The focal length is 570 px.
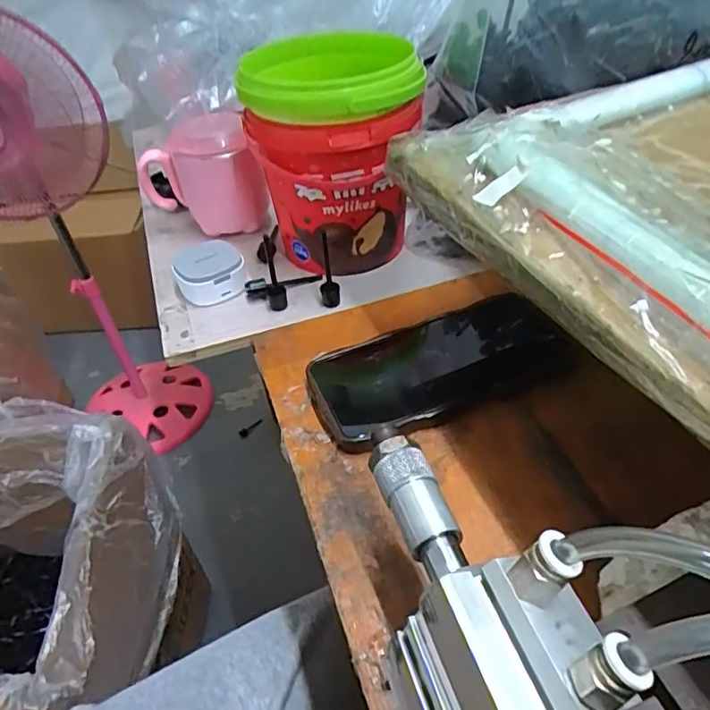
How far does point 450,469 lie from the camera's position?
32.1cm

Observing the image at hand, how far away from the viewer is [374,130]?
0.384 m

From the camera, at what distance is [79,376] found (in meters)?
1.519

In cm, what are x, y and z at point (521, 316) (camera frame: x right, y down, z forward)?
(15.7, -3.6, 53.2)

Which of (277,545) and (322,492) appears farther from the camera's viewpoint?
(277,545)

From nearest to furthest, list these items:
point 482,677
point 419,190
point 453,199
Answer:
point 482,677
point 453,199
point 419,190

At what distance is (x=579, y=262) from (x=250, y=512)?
3.432 ft

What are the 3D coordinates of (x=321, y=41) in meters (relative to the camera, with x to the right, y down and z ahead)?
(-0.026, -0.241, 0.435)

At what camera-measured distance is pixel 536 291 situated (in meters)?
0.233

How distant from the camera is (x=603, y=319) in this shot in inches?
7.96

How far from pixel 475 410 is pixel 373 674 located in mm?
158

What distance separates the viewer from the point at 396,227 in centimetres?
46.0

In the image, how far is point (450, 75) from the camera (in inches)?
16.37

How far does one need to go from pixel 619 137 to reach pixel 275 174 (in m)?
0.236

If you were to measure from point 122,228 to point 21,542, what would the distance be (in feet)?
2.746

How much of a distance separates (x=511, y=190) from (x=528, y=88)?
0.494 feet

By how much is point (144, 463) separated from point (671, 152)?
61.9 cm

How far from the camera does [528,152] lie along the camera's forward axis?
0.892 feet

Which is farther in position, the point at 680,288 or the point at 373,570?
the point at 373,570

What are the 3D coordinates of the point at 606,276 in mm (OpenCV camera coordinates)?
(94, -29, 211)

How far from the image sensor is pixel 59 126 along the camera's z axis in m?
1.090

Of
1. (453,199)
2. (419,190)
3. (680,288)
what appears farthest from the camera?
(419,190)
